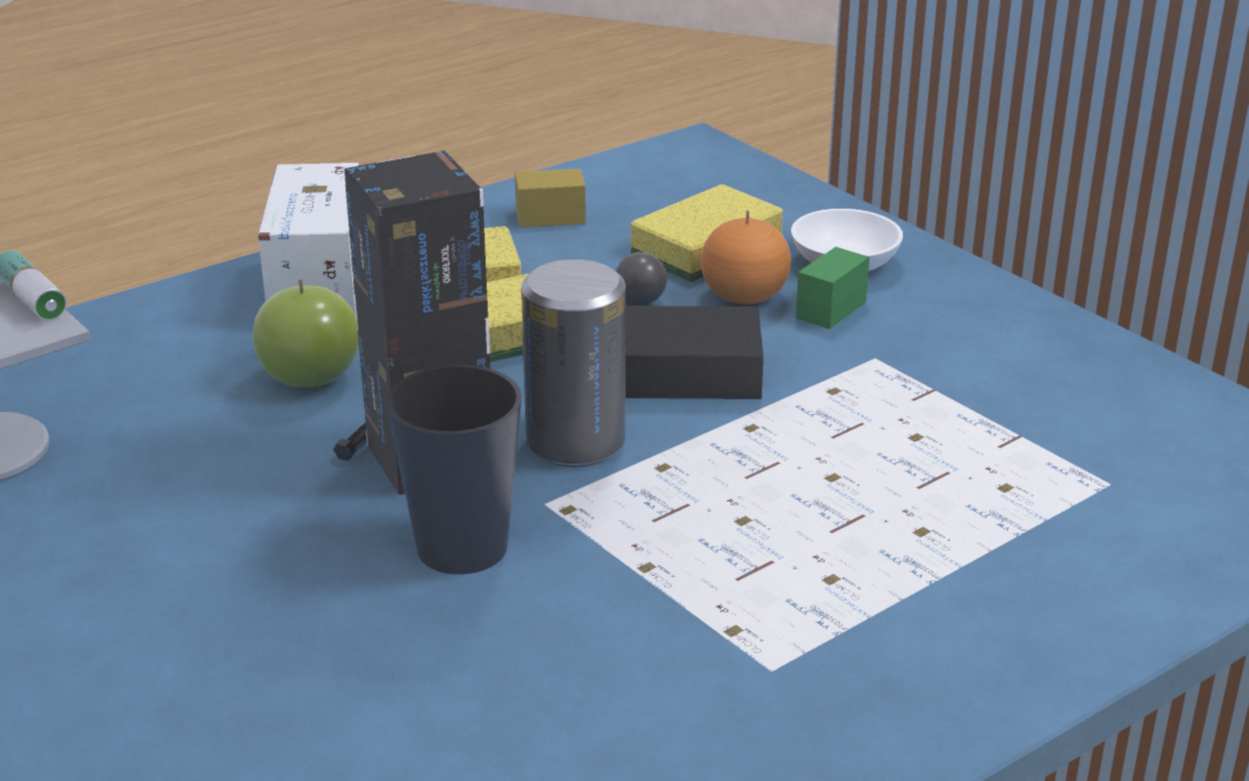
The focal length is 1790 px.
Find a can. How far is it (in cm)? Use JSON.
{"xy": [574, 361], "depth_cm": 112.3}
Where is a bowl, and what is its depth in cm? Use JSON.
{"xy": [847, 234], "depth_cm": 144.5}
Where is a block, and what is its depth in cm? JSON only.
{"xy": [832, 287], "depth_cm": 131.0}
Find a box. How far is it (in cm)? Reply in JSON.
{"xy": [307, 230], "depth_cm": 129.2}
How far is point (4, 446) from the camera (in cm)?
117.4
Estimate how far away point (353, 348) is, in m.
1.239
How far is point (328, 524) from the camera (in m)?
1.111
